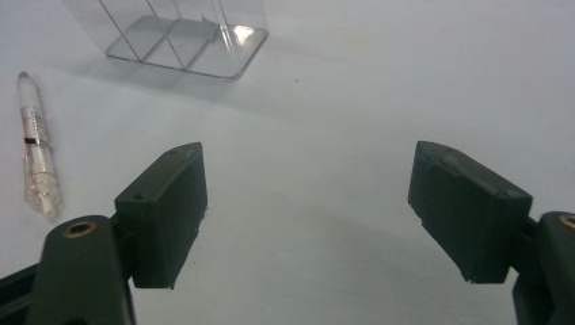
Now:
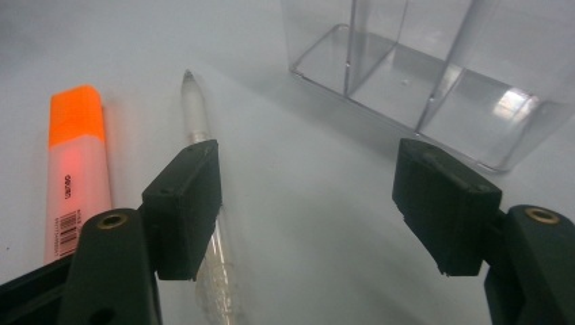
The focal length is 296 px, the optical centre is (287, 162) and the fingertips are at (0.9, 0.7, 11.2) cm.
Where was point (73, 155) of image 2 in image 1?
out of view
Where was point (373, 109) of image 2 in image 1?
[159, 64]
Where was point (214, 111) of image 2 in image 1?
[46, 95]
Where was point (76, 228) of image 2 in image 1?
out of view
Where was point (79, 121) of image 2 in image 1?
out of view
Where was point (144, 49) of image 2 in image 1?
out of view
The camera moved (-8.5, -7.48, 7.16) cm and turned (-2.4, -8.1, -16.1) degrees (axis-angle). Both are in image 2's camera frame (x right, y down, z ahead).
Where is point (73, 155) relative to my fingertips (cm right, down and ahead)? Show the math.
In image 1: out of view, so can't triangulate
Depth ~ 13.9 cm
Right of the camera = (x - centre x) * depth / focal length = (73 - 287) * 13.9 / 296 = -10.0 cm
Down from the camera = (y - centre y) * depth / focal length = (155 - 162) * 13.9 / 296 = -0.3 cm
Offset = (right, down, depth) - fingertips = (-10.0, -0.3, 13.9) - (0.9, 0.7, 11.2) = (-10.9, -1.0, 2.7) cm
Between the fingers? no
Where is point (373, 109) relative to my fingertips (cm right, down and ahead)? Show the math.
In image 1: (159, 64)
Lens distortion: small
With the camera's turn undone = (159, 64) rotated by (2.4, 8.1, 16.1) degrees = (236, 29)
Parallax in x = 236 - 373 = -137 px
Pixels from centre = 236 - 287 = -51 px
Depth = (focal length * move right - pixels from centre * move ahead) / parallax = (296 * (-8.5) - (-51) * 7.16) / (-137) = (-2516 - (-365.16)) / (-137) = -2150.84 / (-137) = 15.7 cm
Right of the camera = (x - centre x) * depth / focal length = (373 - 287) * 15.7 / 296 = 4.6 cm
Down from the camera = (y - centre y) * depth / focal length = (109 - 162) * 15.7 / 296 = -2.8 cm
Offset = (right, down, depth) - fingertips = (4.6, -2.8, 15.7) - (0.9, 0.7, 11.2) = (3.7, -3.5, 4.5) cm
Between the fingers? no
